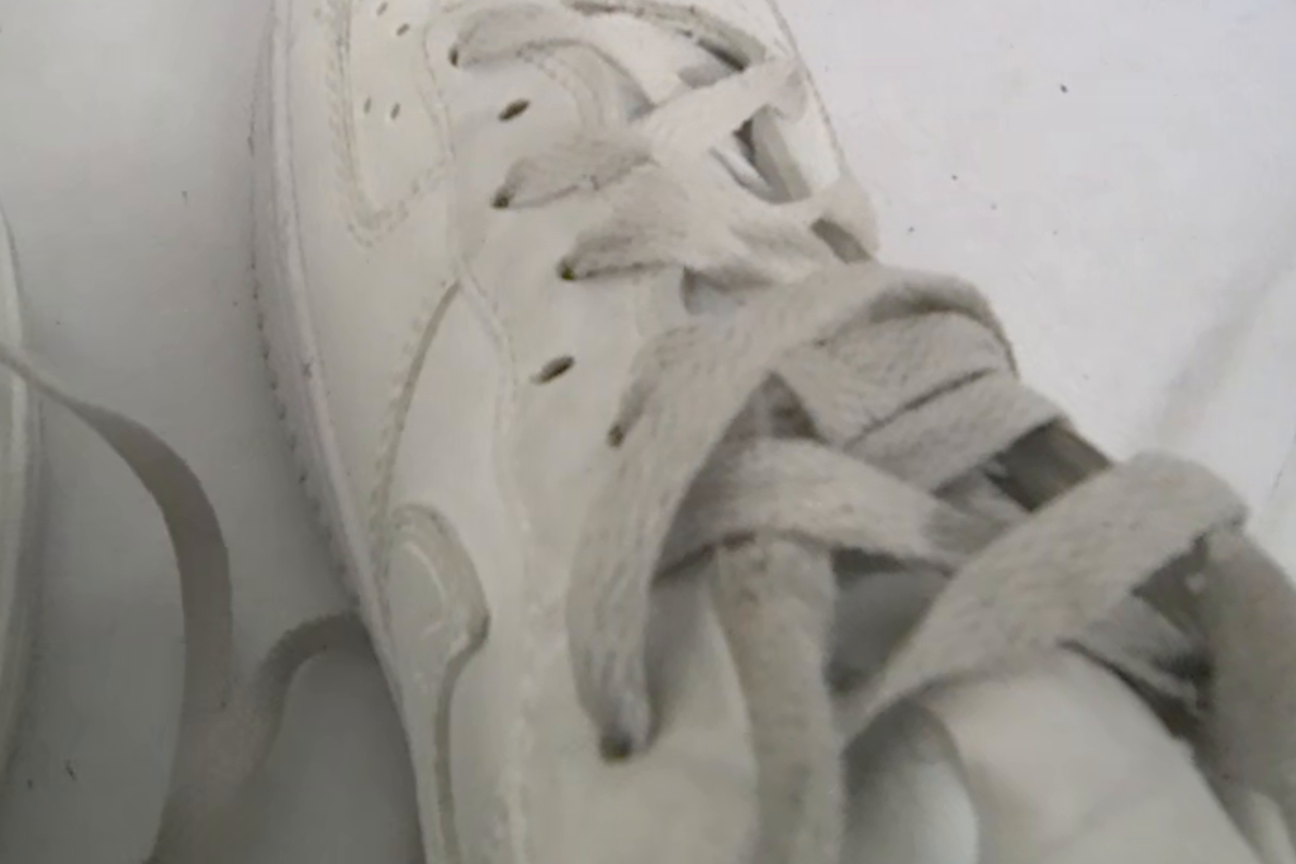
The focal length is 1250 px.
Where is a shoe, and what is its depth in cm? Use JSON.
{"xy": [907, 844], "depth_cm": 7.4}
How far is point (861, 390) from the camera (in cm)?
9.7
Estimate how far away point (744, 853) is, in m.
0.072
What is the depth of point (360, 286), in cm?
13.9
